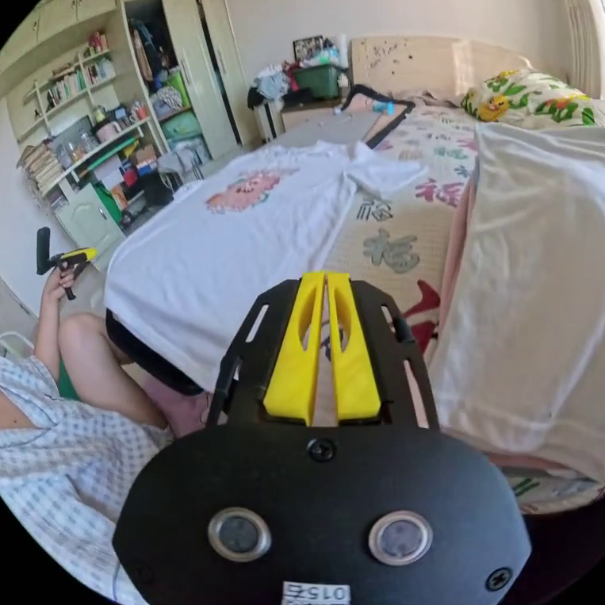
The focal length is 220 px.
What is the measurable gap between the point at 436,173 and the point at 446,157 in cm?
11.8

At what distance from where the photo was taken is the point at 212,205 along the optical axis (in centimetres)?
48.7

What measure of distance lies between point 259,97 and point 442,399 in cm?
228.0

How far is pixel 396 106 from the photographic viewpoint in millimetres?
975

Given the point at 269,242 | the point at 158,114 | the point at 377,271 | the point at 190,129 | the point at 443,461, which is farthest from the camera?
the point at 190,129

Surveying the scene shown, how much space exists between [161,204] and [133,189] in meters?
0.361

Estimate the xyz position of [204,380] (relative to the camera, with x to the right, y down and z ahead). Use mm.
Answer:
(-119, 96, 252)

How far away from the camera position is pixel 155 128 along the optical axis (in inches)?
53.62

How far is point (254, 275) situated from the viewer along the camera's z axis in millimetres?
311

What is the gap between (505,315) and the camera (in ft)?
0.348

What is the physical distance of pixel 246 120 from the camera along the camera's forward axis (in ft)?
6.600

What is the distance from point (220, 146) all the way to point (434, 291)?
264.4 cm

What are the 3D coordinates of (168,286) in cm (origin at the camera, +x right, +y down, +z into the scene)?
(-22.4, -2.2, 33.9)

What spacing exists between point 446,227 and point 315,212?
0.225 metres

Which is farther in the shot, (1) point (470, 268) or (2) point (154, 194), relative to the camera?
(2) point (154, 194)

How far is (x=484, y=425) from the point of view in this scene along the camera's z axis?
3.84 inches

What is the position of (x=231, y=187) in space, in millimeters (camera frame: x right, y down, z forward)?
(-198, -301, 534)

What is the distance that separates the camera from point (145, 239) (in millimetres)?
472

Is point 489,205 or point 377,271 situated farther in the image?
point 377,271

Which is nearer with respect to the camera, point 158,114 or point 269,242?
point 269,242

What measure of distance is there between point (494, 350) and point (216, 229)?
1.499 ft

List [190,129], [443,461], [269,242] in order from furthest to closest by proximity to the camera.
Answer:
1. [190,129]
2. [269,242]
3. [443,461]

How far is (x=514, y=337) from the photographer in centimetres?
9.8
